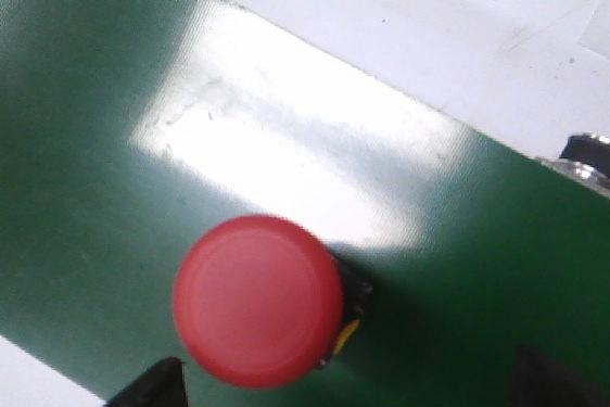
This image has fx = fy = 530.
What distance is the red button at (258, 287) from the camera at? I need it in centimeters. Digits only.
11.0
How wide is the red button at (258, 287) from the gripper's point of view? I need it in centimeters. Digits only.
3.6
